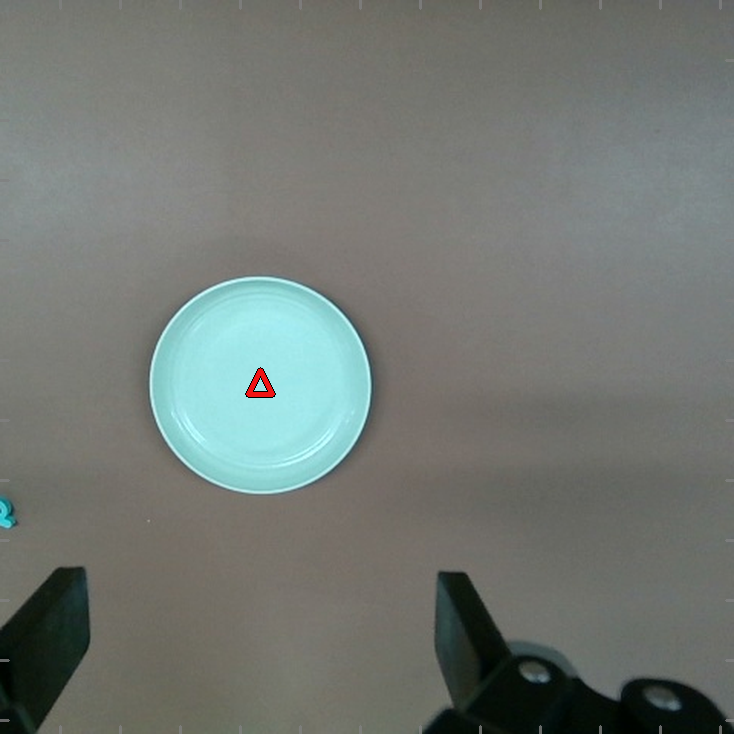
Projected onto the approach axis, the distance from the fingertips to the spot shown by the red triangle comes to 39.0 cm.
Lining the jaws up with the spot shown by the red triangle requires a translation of 2.8 cm left and 0.2 cm up.
